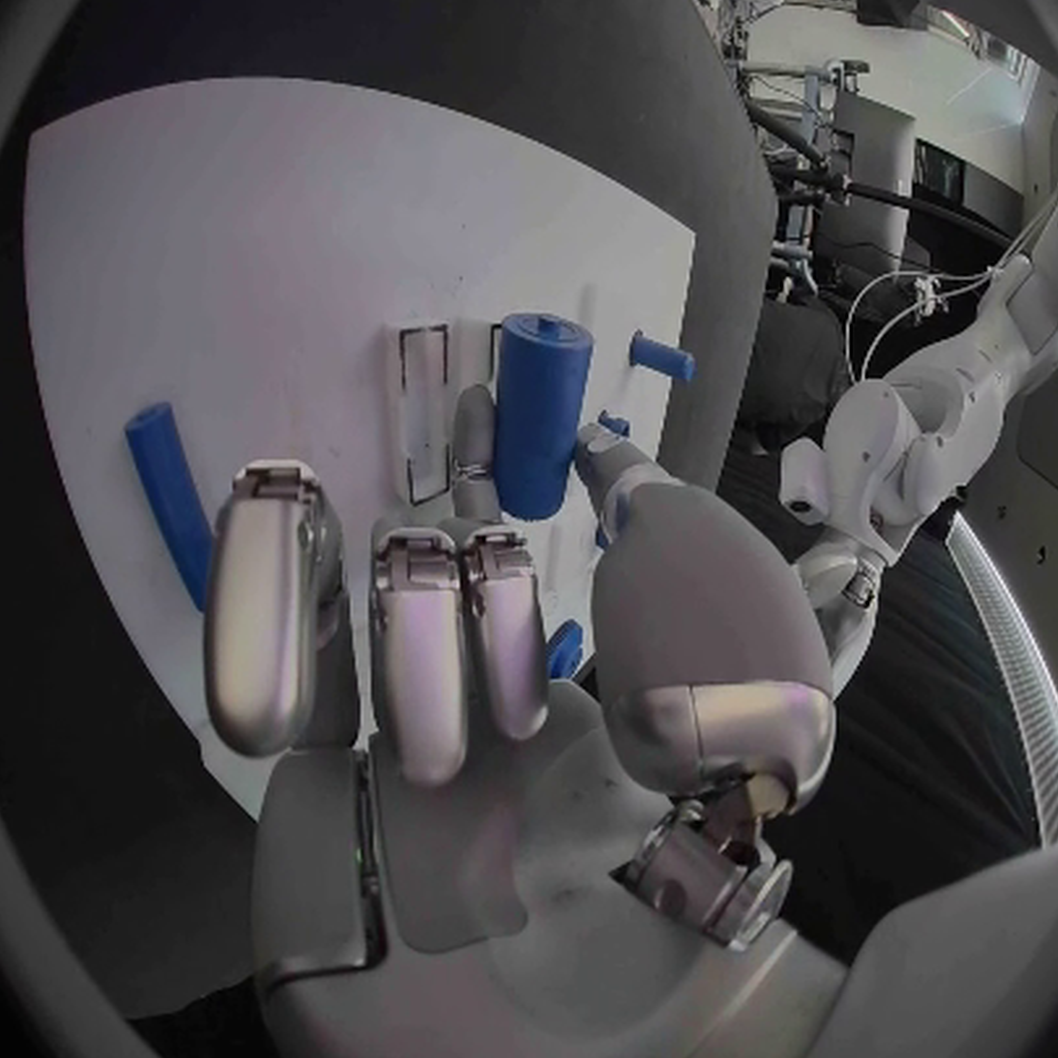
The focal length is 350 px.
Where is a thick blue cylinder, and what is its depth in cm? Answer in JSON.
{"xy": [544, 359], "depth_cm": 10.6}
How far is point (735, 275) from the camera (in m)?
0.40
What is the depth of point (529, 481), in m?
0.12
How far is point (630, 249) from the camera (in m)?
0.20
